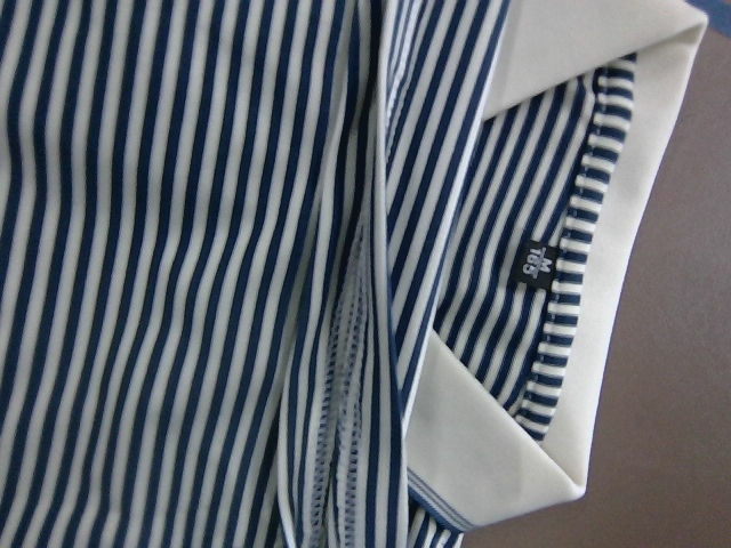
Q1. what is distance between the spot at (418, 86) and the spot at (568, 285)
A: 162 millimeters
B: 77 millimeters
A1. B

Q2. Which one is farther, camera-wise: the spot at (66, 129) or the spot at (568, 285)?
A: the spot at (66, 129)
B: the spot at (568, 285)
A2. B

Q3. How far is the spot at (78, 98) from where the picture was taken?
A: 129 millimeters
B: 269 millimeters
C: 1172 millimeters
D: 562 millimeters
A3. A

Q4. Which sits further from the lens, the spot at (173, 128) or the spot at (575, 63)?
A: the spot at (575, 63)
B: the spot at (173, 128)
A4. A

